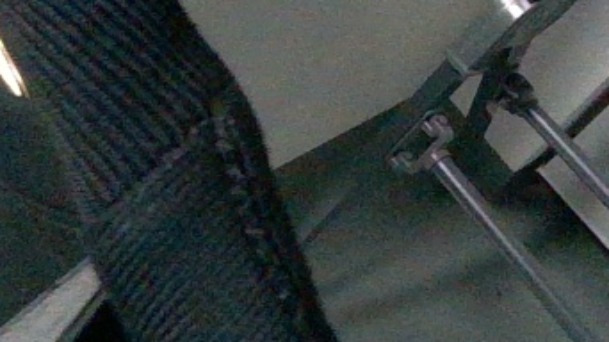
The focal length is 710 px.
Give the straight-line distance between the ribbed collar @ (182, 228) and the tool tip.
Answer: Roughly 4.1 cm.
